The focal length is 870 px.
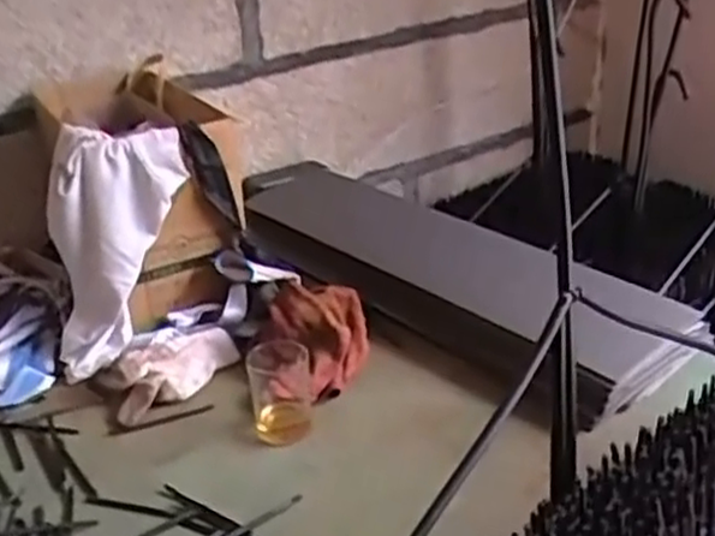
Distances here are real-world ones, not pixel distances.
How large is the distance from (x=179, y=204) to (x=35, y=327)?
0.238m

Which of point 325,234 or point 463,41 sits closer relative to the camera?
point 325,234

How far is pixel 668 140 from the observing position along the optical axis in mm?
1347

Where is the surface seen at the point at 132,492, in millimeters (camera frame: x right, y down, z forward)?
(-198, 197, 758)

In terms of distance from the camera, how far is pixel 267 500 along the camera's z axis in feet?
2.429

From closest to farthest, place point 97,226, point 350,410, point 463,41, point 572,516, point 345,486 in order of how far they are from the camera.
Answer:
point 572,516
point 345,486
point 350,410
point 97,226
point 463,41

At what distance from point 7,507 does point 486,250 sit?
565 mm

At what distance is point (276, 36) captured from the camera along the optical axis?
210.6 cm

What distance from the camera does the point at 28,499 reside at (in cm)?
76.0

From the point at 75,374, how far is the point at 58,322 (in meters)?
0.108

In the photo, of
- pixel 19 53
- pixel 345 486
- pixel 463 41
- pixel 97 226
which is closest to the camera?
pixel 345 486

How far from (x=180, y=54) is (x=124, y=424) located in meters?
0.595

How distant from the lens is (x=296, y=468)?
2.522 feet

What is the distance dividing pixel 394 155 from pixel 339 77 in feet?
1.244

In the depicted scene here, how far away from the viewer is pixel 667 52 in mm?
1204

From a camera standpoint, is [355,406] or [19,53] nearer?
[355,406]

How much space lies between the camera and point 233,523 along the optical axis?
27.97 inches

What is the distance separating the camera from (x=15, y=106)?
43.82 inches

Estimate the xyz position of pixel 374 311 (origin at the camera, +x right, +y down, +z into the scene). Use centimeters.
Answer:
(1.9, 5.0, 98.0)

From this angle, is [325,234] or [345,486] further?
[325,234]

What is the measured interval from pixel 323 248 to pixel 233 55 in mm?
383

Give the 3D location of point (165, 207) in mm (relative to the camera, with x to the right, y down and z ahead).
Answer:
(-208, -66, 933)

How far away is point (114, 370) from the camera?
2.958ft
